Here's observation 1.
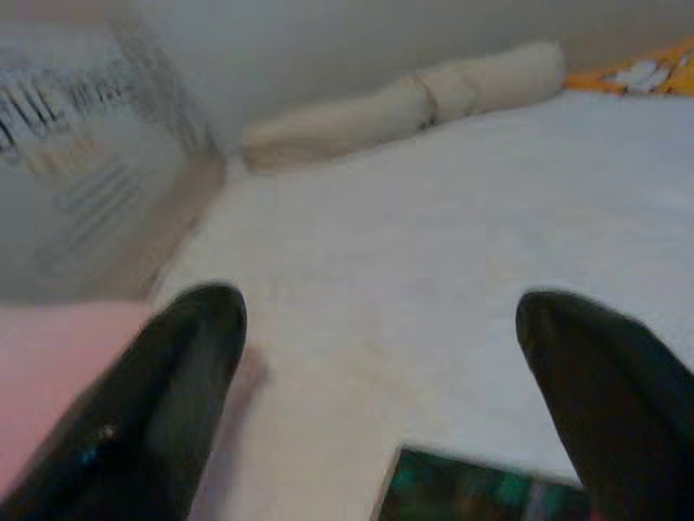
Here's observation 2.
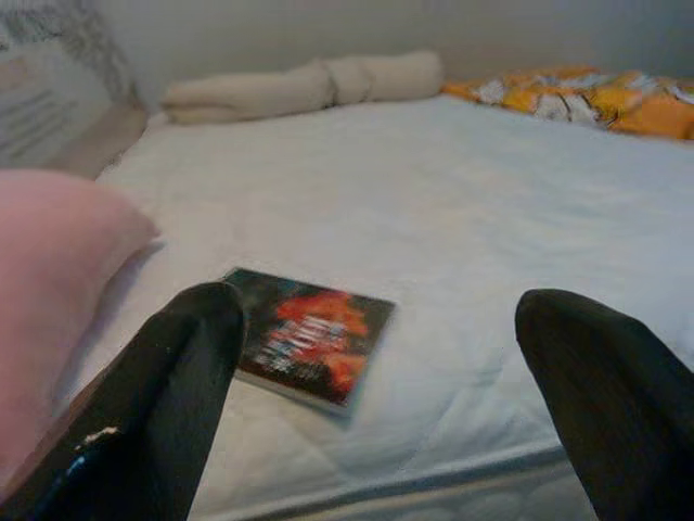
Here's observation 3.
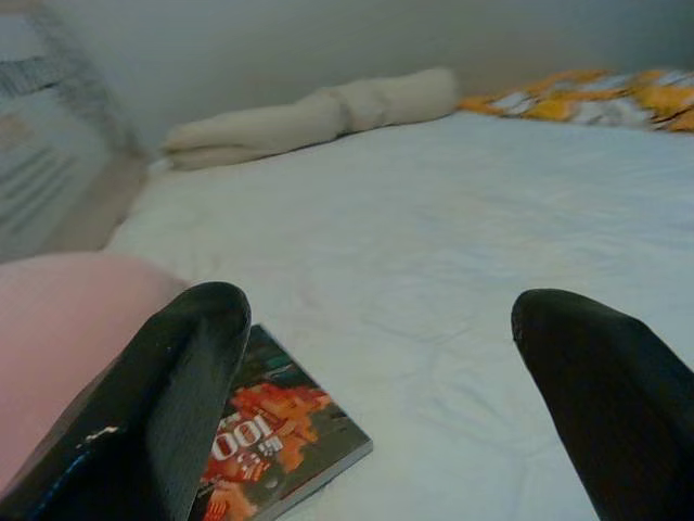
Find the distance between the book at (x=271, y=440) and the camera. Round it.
34cm
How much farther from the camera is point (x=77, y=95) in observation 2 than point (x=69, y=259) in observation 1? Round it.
43cm
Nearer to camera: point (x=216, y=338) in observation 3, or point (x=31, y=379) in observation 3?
Point (x=216, y=338) in observation 3
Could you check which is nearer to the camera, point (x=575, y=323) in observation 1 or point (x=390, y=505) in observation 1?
Point (x=575, y=323) in observation 1
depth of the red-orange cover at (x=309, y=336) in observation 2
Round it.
43cm
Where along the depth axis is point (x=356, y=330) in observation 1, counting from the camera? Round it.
45cm
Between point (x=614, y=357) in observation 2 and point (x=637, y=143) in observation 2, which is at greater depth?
Point (x=637, y=143) in observation 2
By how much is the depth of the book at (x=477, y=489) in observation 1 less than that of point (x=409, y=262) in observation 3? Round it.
31cm
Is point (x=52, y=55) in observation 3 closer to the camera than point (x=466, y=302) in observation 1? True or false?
False
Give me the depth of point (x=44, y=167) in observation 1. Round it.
60cm
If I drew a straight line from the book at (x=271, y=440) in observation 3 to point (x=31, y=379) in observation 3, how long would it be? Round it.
17cm
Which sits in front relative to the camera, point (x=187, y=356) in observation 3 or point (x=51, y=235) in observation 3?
Point (x=187, y=356) in observation 3
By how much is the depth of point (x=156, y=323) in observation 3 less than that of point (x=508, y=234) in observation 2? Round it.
52cm
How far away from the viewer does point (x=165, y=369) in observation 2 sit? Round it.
6cm
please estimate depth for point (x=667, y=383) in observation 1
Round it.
6cm
